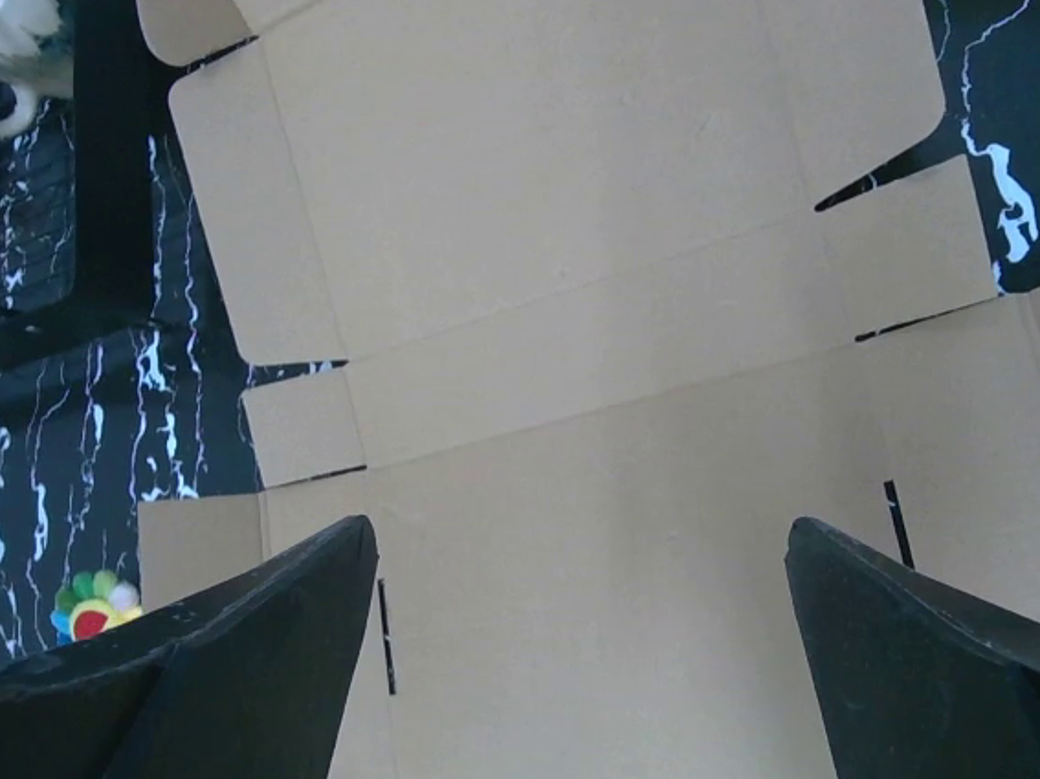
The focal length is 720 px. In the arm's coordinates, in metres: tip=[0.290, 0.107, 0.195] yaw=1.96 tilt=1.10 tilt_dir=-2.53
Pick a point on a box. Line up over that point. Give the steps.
Box: pixel (532, 206)
Spot straight below the gripper: (745, 557)
Gap right in the picture ≈ -0.100 m
Gap up in the picture ≈ 0.181 m
Picture right, in the arm's axes = (cos(yaw), sin(yaw)) = (cos(1.96), sin(1.96)) = (-0.379, 0.925)
Picture up, in the arm's axes = (-sin(yaw), cos(yaw)) = (-0.925, -0.379)
Move = gap right × picture right + gap up × picture up = -0.100 × (-0.379, 0.925) + 0.181 × (-0.925, -0.379) = (-0.130, -0.161) m
Target = tip + move = (0.290, 0.107) + (-0.130, -0.161) = (0.160, -0.054) m
Distance to move = √((-0.130)² + (-0.161)²) = 0.207 m
Lined up before the move (within 0.02 m)? 0.207 ≥ 0.02, so no
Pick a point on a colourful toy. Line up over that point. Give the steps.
Colourful toy: pixel (96, 600)
Spot straight below the gripper: (745, 557)
Gap right in the picture ≈ -0.381 m
Gap up in the picture ≈ -0.021 m
Picture right, in the arm's axes = (cos(yaw), sin(yaw)) = (cos(1.96), sin(1.96)) = (-0.379, 0.925)
Picture up, in the arm's axes = (-sin(yaw), cos(yaw)) = (-0.925, -0.379)
Move = gap right × picture right + gap up × picture up = -0.381 × (-0.379, 0.925) + (-0.021) × (-0.925, -0.379) = (0.164, -0.344) m
Target = tip + move = (0.290, 0.107) + (0.164, -0.344) = (0.454, -0.237) m
Distance to move = √(0.164² + (-0.344)²) = 0.381 m
Lined up before the move (within 0.02 m)? 0.381 ≥ 0.02, so no
